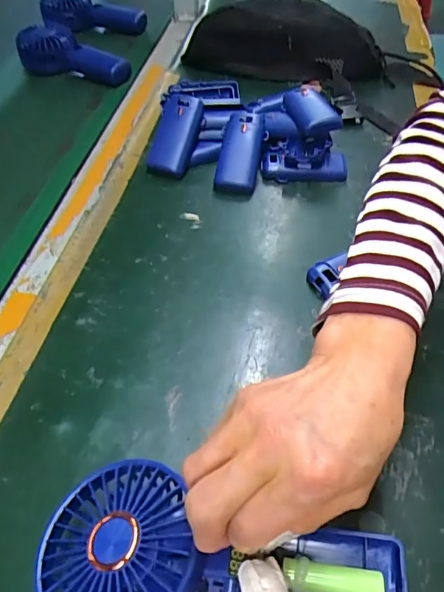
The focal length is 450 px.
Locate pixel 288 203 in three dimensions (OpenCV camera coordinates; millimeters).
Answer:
(71, -99, 481)

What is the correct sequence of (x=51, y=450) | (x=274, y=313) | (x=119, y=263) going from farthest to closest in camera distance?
1. (x=119, y=263)
2. (x=274, y=313)
3. (x=51, y=450)

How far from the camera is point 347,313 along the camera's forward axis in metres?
0.244

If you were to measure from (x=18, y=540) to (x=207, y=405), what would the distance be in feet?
0.464

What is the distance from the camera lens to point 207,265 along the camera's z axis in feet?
1.376

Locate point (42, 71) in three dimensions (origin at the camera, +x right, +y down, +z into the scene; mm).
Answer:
(-277, -348, 707)

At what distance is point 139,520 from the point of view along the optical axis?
9.09 inches

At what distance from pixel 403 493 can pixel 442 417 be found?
0.063 meters

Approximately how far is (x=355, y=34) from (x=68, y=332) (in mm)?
577

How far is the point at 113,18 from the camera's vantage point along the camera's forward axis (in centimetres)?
82.3

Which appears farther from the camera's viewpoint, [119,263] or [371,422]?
[119,263]

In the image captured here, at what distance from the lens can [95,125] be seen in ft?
2.141

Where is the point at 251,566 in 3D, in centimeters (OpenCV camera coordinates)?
(1.3, 12.4, 20.3)

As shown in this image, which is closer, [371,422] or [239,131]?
[371,422]

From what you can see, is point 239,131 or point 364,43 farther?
point 364,43

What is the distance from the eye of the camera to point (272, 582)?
19.6 cm

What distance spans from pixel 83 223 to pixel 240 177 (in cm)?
16.8

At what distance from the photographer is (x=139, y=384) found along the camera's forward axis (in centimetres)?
34.0

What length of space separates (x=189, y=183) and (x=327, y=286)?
22.3 cm

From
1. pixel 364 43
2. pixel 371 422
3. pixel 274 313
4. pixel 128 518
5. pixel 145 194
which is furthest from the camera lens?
pixel 364 43

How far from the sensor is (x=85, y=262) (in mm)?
422

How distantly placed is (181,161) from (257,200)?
0.104 meters

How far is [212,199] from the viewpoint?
0.493 meters
